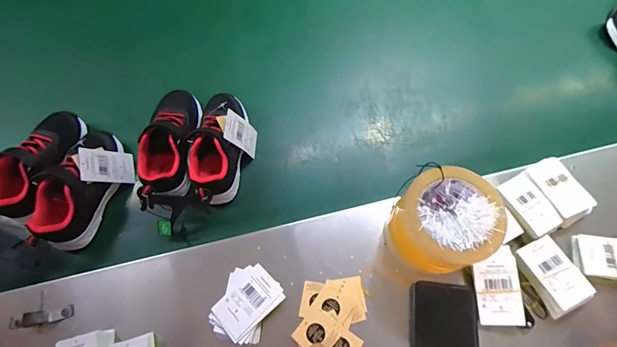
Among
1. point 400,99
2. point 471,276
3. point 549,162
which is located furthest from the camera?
point 400,99

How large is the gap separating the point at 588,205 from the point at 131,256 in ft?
2.05

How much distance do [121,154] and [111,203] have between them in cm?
7.8

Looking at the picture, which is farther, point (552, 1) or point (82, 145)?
point (552, 1)

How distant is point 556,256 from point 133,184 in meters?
0.61

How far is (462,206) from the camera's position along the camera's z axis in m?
0.36

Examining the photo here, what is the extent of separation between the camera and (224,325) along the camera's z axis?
0.41m

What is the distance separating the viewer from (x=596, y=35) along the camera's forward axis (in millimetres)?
612

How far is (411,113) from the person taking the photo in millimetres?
564

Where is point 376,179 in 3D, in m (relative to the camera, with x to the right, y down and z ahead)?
(0.108, 0.010, 0.539)

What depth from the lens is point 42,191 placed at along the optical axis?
1.520 ft

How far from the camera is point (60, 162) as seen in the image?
1.595ft

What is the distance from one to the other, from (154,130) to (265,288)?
0.27 meters

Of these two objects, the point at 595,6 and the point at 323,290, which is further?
the point at 595,6

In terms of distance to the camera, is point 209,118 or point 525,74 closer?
point 209,118

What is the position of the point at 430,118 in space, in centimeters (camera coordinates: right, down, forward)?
(20.2, -9.1, 56.3)

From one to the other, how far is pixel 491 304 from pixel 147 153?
0.50m

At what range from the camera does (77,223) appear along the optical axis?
475mm

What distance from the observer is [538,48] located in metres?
0.64

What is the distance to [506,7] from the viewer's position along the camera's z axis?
640mm

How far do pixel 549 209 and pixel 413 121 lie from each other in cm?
22.7

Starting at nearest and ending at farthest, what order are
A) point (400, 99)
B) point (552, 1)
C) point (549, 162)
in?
point (549, 162), point (400, 99), point (552, 1)

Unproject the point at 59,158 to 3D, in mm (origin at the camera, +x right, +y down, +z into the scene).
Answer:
(-366, -23, 496)
